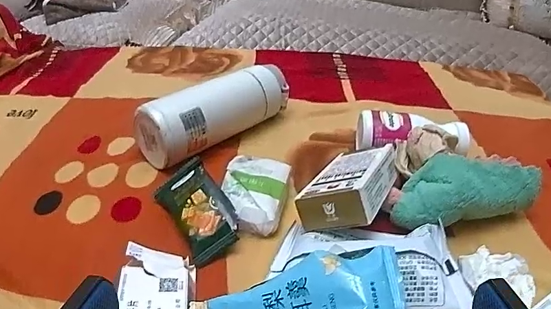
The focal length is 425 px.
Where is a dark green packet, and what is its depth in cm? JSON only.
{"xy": [195, 210], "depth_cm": 30.7}
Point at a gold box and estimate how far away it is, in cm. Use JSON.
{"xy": [345, 189], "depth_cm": 28.1}
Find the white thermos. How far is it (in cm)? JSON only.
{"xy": [207, 115], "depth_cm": 38.6}
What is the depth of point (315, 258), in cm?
21.9
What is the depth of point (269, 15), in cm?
124.7
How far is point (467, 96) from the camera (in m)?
0.553
